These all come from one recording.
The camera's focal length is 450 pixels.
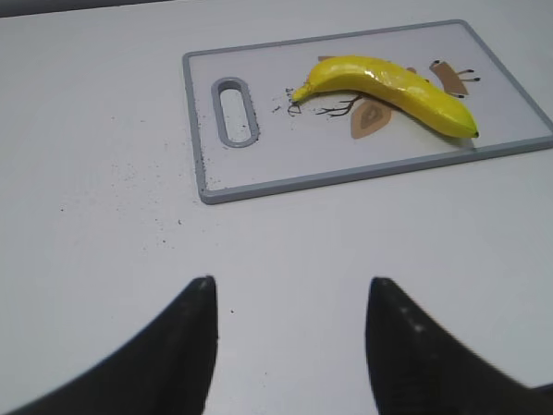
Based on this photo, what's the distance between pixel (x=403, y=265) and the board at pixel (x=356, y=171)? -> 10.1 cm
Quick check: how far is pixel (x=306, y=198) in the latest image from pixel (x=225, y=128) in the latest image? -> 12.1 cm
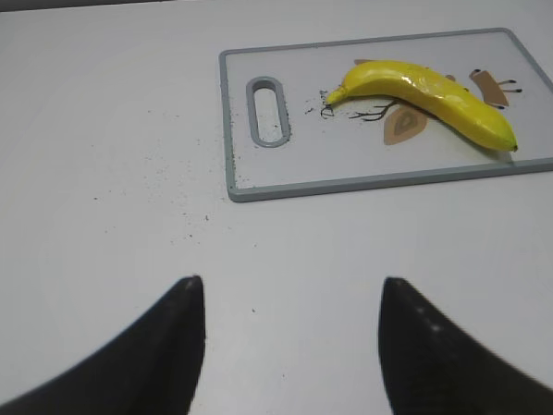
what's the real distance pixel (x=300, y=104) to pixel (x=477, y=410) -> 44.6 cm
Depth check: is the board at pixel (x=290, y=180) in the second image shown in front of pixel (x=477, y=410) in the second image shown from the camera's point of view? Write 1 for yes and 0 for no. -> 0
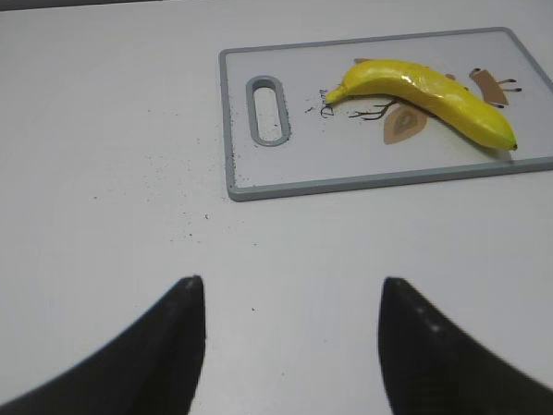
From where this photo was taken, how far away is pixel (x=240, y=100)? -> 49.7 cm
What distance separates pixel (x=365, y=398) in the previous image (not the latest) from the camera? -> 31.4 cm
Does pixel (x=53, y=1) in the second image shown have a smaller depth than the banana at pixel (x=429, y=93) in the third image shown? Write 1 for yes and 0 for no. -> 0
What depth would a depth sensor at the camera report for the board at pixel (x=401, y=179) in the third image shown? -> 41.7 cm
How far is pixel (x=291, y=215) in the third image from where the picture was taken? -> 40.8 cm
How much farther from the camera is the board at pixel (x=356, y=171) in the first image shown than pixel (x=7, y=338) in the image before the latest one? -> 7.0 cm
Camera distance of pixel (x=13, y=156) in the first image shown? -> 46.4 cm
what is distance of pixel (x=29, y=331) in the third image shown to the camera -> 35.7 cm
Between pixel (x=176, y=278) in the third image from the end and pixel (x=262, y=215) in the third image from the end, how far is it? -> 9.1 cm
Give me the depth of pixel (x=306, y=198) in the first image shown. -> 41.7 cm
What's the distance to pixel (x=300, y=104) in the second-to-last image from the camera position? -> 48.8 cm
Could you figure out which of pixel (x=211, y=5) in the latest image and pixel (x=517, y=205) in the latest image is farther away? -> pixel (x=211, y=5) in the latest image
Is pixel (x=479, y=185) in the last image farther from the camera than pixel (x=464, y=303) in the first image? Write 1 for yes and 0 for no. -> 1
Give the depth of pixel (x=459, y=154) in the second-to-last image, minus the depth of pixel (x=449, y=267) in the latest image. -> 6.4 cm
